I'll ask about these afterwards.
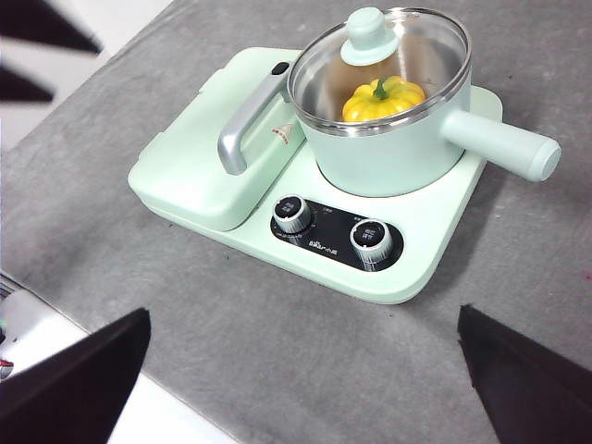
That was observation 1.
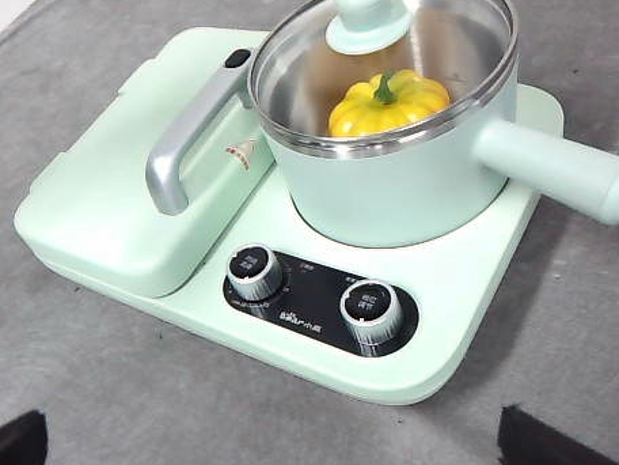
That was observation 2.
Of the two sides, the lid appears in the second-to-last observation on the right.
